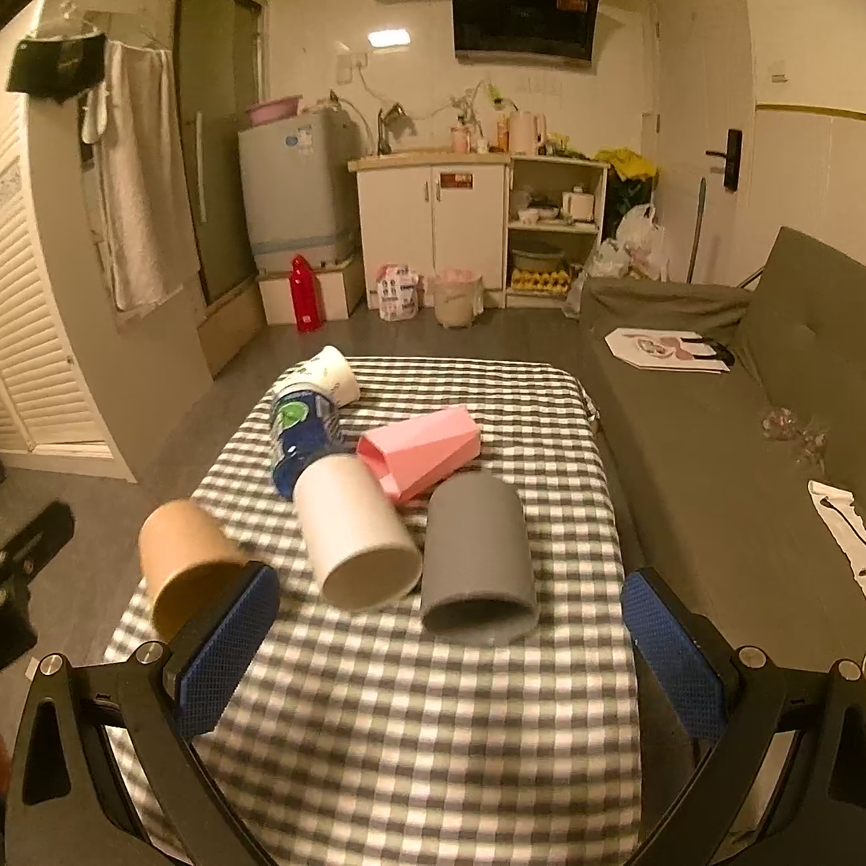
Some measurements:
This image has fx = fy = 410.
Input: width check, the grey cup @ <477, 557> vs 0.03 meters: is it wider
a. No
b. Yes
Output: b. Yes
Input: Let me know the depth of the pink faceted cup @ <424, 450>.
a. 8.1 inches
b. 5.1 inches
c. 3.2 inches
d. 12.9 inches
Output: d. 12.9 inches
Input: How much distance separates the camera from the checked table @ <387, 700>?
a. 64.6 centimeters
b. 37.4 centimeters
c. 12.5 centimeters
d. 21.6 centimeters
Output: d. 21.6 centimeters
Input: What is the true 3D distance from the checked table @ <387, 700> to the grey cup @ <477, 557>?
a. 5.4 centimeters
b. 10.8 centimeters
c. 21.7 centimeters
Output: b. 10.8 centimeters
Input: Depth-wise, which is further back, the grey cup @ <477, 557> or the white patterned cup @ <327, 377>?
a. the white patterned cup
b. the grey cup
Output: a. the white patterned cup
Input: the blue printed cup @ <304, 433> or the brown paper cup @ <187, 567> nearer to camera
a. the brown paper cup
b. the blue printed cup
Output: a. the brown paper cup
